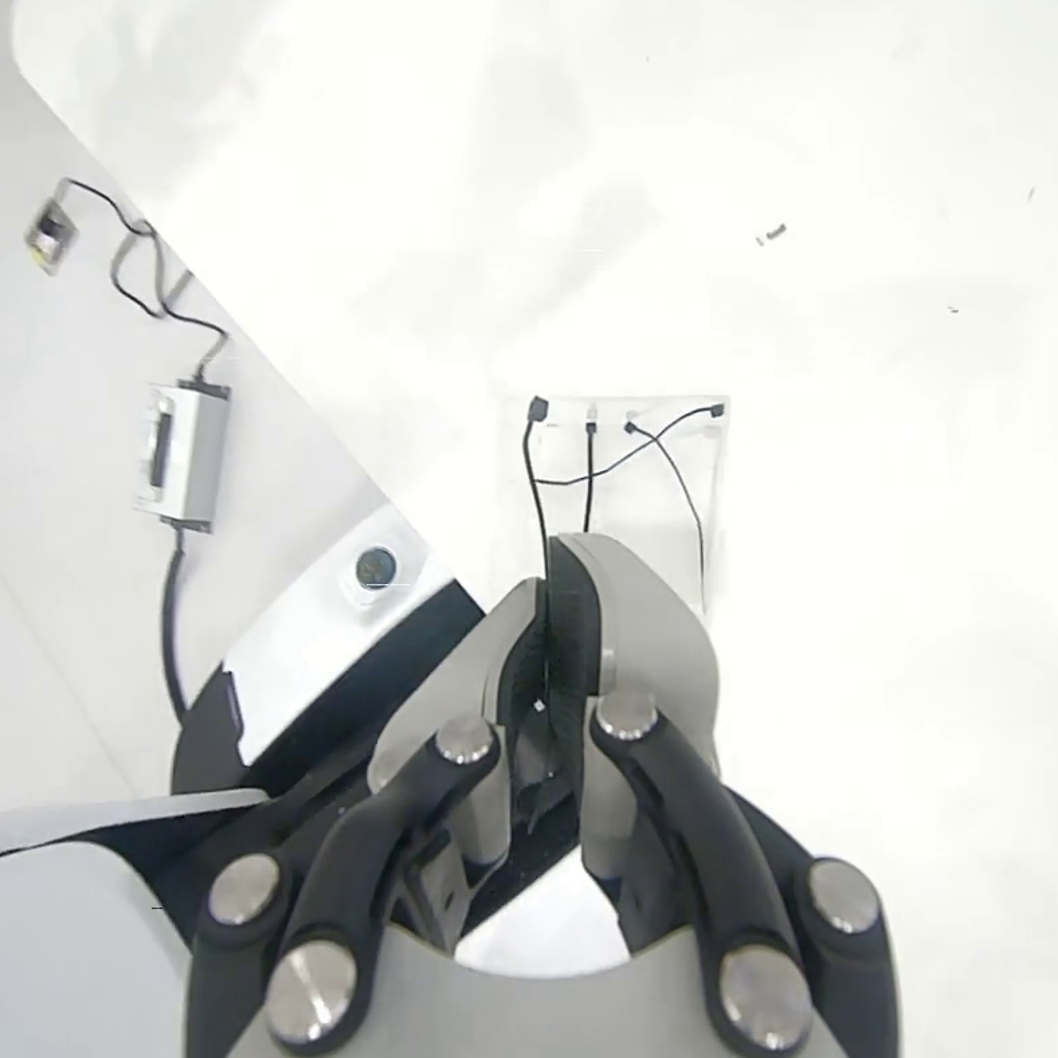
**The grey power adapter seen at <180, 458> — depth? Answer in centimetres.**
112.7 cm

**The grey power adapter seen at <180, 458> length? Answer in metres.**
0.268 m

